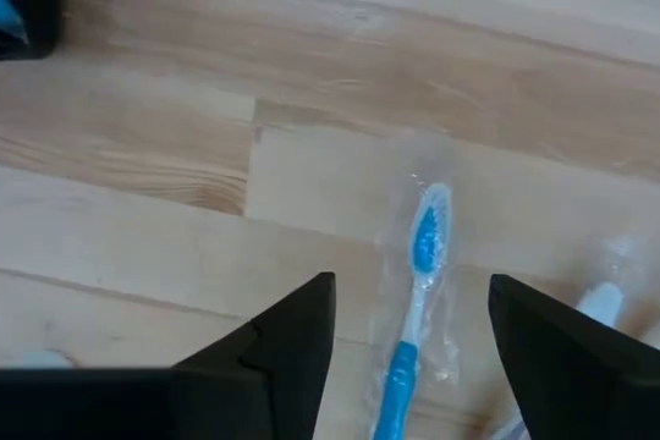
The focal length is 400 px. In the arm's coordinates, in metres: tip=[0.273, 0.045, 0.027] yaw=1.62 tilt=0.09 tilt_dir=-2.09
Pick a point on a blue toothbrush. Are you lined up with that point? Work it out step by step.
Blue toothbrush: pixel (430, 230)
Where the gripper would land: (412, 240)
Gap right in the image ≈ 0.006 m
Gap up in the image ≈ 0.004 m
Image right, in the arm's axes = (cos(yaw), sin(yaw)) = (cos(1.62), sin(1.62)) = (-0.049, 0.999)
Image up, in the arm's axes = (-sin(yaw), cos(yaw)) = (-0.999, -0.049)
Move = gap right · image right + gap up · image up = 0.006 · (-0.049, 0.999) + 0.004 · (-0.999, -0.049) = (-0.004, 0.006) m
New position = tip + move = (0.273, 0.045) + (-0.004, 0.006) = (0.269, 0.051) m
Length of the move = √((-0.004)² + 0.006²) = 0.007 m
Lined up (within 0.02 m)? 0.007 < 0.02, so yes
